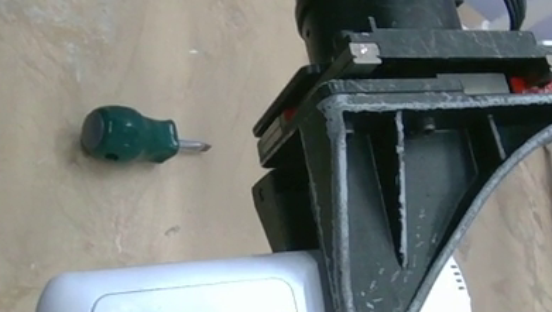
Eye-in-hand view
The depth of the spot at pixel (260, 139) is 9 in.
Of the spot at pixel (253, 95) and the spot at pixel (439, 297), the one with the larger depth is the spot at pixel (253, 95).
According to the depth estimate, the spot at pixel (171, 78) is 17 in from the camera.
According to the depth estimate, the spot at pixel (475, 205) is 8 in from the camera.
